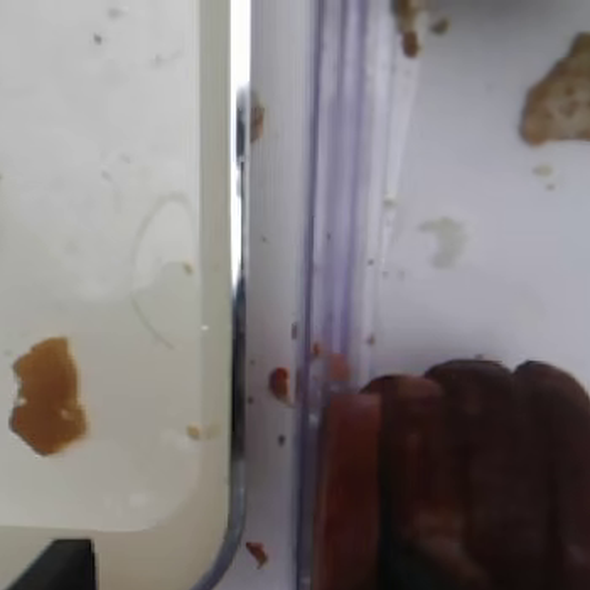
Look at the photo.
| far object the meat patties located at column 503, row 525 vs the brown crumb located at column 49, row 396 | The brown crumb. |
| the brown crumb located at column 49, row 396 end-to-end length | 2.4 centimetres. |
| the brown crumb located at column 49, row 396 grasp width | 1.4 centimetres. |
